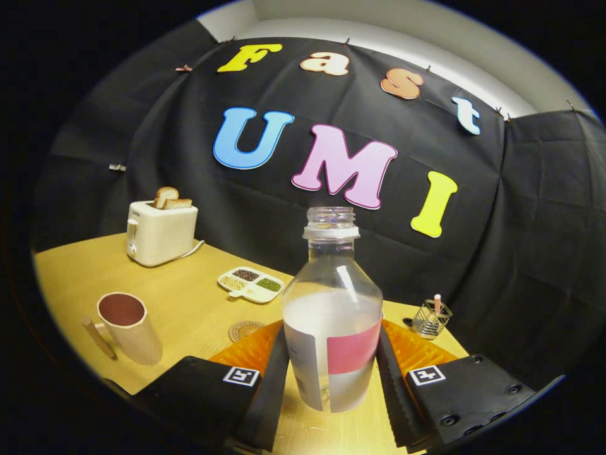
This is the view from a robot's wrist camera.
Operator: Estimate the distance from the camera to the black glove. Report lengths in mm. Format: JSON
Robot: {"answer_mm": null}
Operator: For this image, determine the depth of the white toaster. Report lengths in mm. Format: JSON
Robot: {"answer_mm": 442}
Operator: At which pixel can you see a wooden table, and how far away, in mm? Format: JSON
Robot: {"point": [192, 310], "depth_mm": 320}
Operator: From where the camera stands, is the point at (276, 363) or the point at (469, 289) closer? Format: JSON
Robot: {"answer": "point at (276, 363)"}
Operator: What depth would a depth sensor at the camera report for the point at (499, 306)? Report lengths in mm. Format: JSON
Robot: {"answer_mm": 508}
